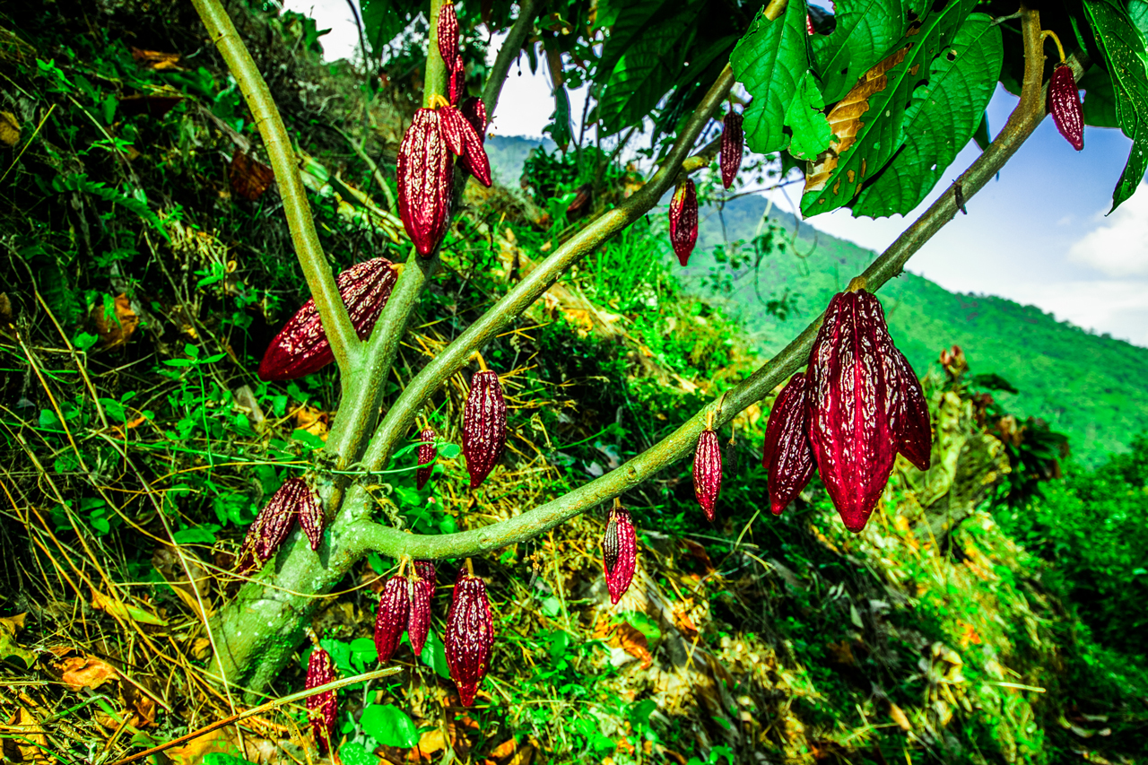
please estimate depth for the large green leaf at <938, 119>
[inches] Roughly 20.9 inches
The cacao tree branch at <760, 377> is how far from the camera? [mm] Roughly 574 millimetres
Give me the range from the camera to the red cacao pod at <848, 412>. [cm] Roughly 50.1 centimetres
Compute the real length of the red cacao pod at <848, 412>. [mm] Roughly 173 millimetres
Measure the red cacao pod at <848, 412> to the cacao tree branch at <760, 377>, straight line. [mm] Roughly 89 millimetres
